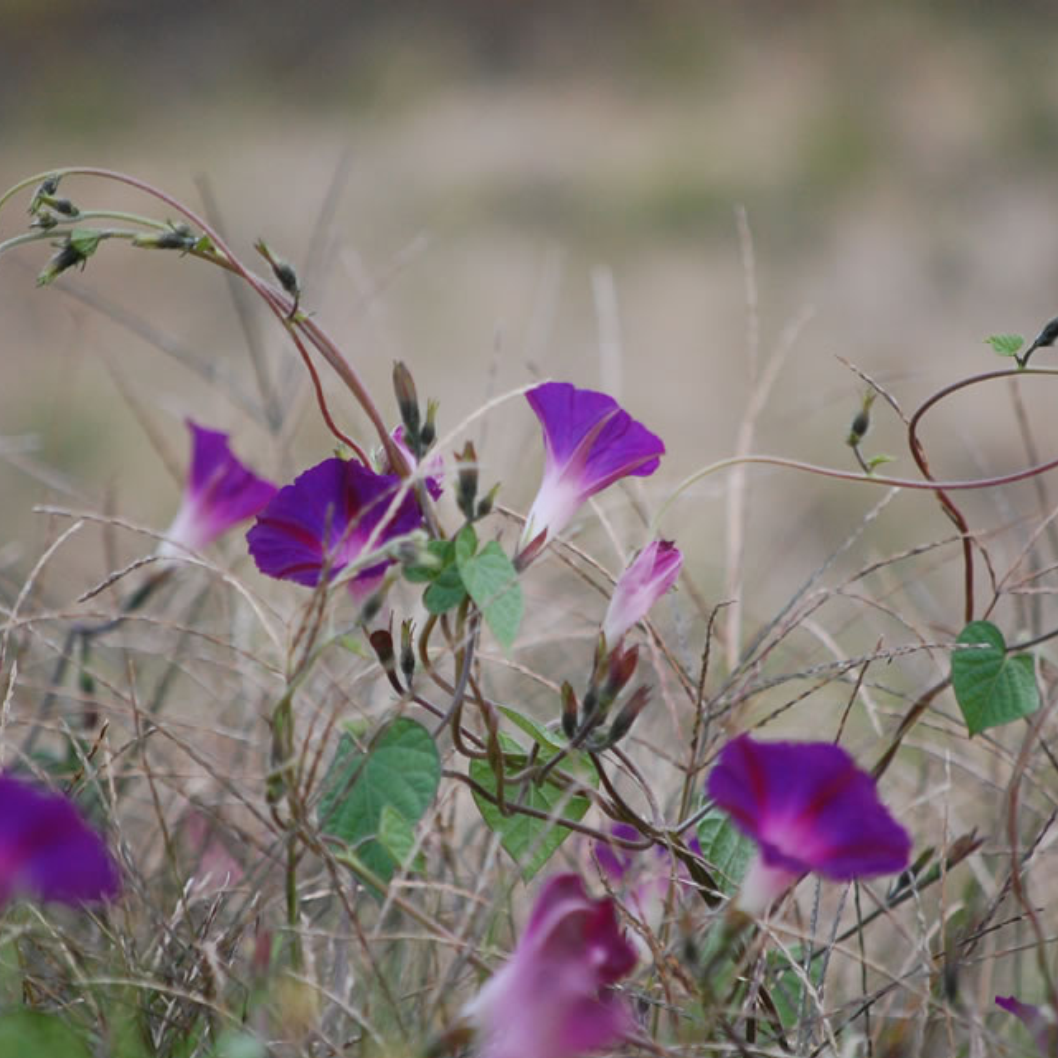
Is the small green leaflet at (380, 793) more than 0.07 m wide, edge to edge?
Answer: No.
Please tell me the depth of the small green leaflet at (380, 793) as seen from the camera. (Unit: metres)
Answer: 0.469
